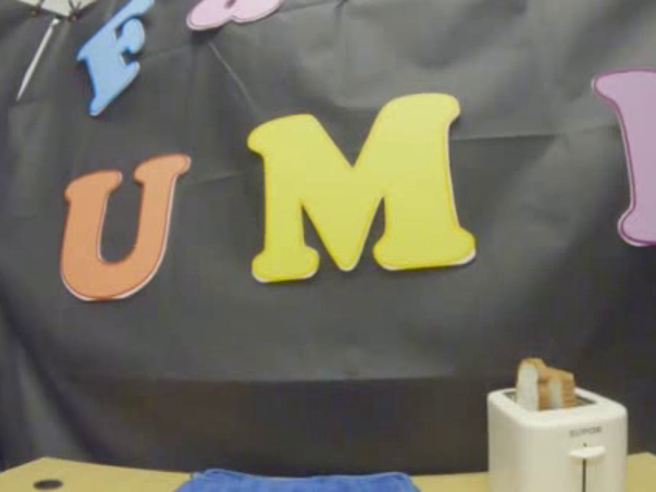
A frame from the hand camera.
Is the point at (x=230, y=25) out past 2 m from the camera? No
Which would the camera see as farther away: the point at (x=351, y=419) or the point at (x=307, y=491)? The point at (x=351, y=419)
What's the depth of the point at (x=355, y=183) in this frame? 0.780 m
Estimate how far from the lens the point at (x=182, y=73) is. 0.954 m
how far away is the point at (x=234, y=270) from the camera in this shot 0.834 m
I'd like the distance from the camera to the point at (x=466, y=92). 0.741 m
